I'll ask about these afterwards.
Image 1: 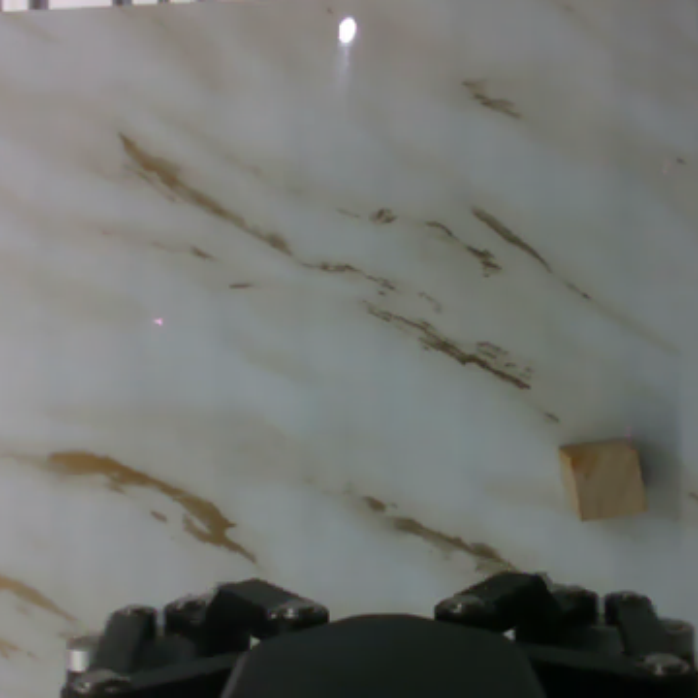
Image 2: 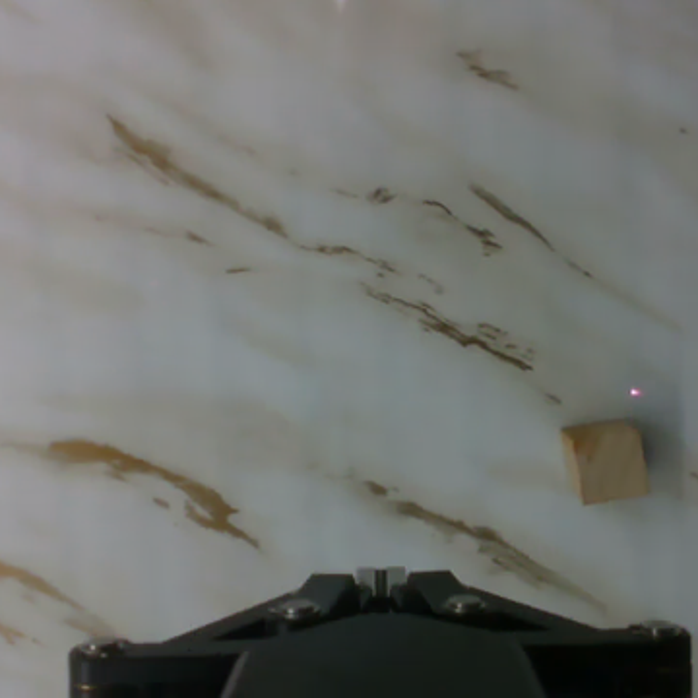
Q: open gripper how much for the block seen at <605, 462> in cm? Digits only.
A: 3.5
